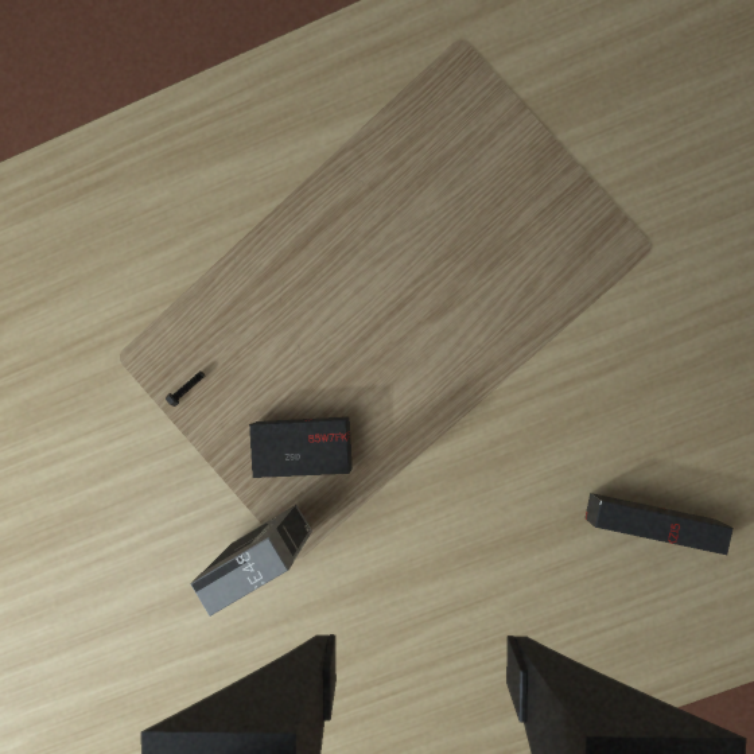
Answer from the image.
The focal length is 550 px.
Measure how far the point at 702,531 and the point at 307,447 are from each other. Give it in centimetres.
around 28 centimetres
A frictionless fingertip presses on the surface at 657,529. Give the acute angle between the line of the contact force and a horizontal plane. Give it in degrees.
around 90 deg
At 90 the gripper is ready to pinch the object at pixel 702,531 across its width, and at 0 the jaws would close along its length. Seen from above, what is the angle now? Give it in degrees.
around 11 deg
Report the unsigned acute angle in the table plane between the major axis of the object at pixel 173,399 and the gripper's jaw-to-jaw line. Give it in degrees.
around 40 deg
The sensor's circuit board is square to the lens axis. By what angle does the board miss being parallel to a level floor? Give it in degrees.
around 4 deg
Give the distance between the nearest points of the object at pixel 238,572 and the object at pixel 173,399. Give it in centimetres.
around 11 centimetres
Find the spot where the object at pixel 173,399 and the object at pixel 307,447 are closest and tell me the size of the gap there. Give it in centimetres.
around 5 centimetres
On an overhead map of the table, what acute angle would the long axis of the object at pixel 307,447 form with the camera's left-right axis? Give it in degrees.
around 3 deg
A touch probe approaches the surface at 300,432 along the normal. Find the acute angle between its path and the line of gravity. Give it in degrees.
around 0 deg
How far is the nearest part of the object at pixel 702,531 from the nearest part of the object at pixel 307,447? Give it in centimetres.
around 17 centimetres
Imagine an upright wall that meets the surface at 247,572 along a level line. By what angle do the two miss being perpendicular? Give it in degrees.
around 0 deg
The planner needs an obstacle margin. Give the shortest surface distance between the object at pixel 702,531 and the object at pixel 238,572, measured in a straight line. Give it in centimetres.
around 20 centimetres
